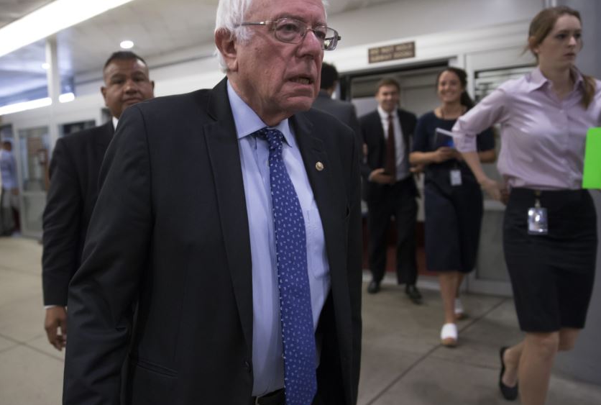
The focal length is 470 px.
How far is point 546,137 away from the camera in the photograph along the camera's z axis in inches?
91.2

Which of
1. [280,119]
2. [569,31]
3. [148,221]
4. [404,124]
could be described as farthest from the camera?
[404,124]

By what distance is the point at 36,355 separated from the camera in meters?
3.88

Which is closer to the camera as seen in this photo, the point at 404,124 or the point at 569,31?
the point at 569,31

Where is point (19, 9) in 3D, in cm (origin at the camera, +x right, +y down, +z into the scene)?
(-405, -278, 654)

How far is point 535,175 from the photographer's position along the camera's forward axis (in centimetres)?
235

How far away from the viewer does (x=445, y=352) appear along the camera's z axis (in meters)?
3.70

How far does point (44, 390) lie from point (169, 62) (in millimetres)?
7529

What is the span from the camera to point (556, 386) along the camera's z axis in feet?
10.3

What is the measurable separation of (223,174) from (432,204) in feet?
10.6

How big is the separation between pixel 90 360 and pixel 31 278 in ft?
20.8

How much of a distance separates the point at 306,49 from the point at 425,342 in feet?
10.7

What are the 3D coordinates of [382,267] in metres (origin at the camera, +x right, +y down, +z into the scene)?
(0.88, 0.71, 5.23)

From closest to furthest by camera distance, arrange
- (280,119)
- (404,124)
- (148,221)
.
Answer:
(148,221)
(280,119)
(404,124)

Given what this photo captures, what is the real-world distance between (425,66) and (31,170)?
8370mm

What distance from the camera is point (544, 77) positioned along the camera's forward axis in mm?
2348

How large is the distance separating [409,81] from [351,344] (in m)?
7.27

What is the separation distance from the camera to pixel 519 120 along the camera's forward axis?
7.96ft

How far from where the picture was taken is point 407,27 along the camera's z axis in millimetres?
6470

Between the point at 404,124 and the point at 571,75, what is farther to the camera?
the point at 404,124

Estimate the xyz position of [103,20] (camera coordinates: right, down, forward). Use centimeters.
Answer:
(-302, -279, 703)

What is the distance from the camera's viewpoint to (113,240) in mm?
1083

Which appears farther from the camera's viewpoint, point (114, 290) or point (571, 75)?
point (571, 75)
